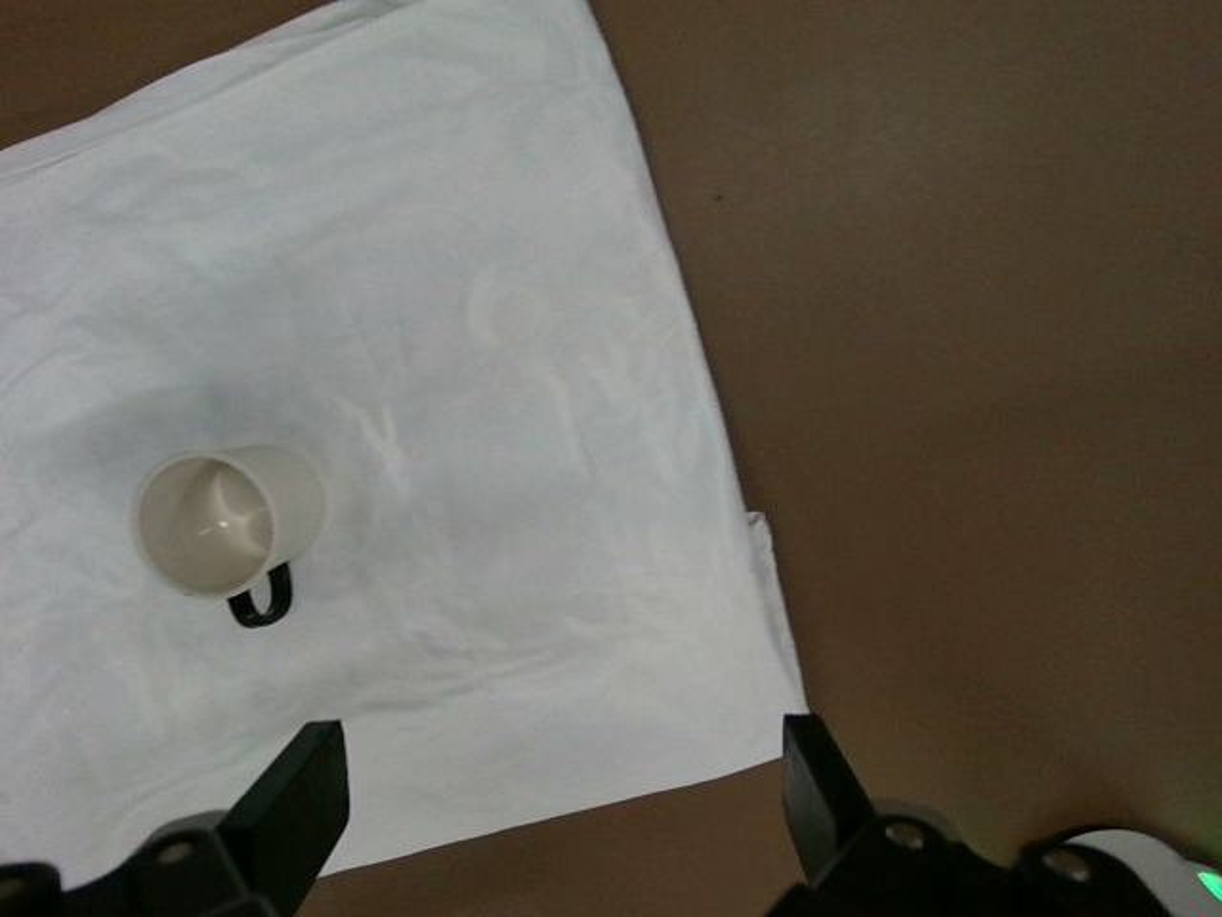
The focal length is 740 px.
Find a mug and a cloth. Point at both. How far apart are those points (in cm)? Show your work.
Mug: at (226, 522), depth ≈ 55.3 cm
Cloth: at (480, 344), depth ≈ 53.1 cm
Offset in the image plane ≈ 23.5 cm
Depth offset = 55.3 − 53.1 = 2.2 cm
Straight-line distance = √(offset in the image plane² + depth offset²) = √(23.5² + 2.2²) = 23.6 cm
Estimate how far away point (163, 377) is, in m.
0.54
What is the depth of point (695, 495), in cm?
53.8
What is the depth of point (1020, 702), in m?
0.57
